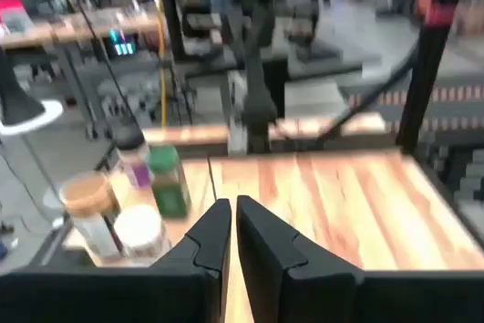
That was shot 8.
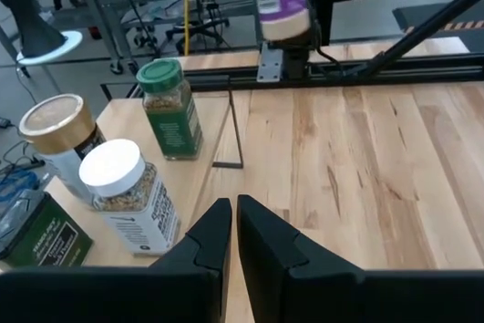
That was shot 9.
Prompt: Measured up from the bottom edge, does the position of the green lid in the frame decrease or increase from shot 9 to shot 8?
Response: decrease

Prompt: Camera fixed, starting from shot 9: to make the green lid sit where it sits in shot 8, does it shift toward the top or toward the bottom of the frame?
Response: toward the bottom

